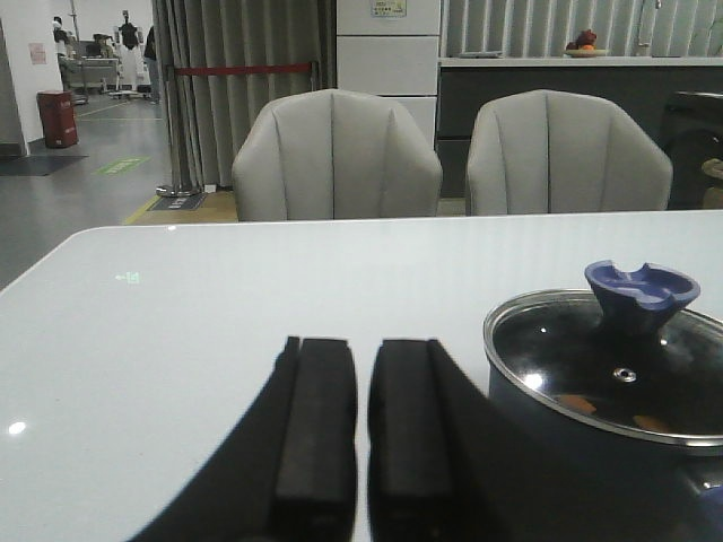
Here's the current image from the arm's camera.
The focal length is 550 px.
Question: Do you think point (57,455) or point (522,451) is closer to the camera?
Answer: Point (522,451).

Question: Which is closer to where the photo was taken from, point (306,300) or point (610,303)?
Answer: Point (610,303).

Question: Compared with point (656,182), is point (367,329) closer to the camera?
Answer: Yes.

Question: Checking: how far is point (367,329) from point (656,182)?
Answer: 1016 millimetres.

Question: What's the depth to point (147,242)?
Answer: 792 millimetres.

